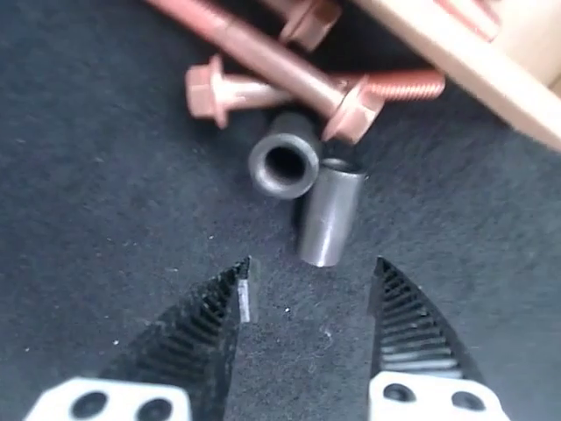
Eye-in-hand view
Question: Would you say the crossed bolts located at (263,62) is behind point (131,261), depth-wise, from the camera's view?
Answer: no

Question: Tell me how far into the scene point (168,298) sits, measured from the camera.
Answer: approx. 16.6 cm

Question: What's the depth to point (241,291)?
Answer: approx. 11.6 cm

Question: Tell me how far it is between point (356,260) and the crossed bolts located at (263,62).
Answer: approx. 8.6 cm

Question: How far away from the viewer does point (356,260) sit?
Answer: approx. 16.1 cm

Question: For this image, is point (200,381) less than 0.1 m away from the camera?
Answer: yes

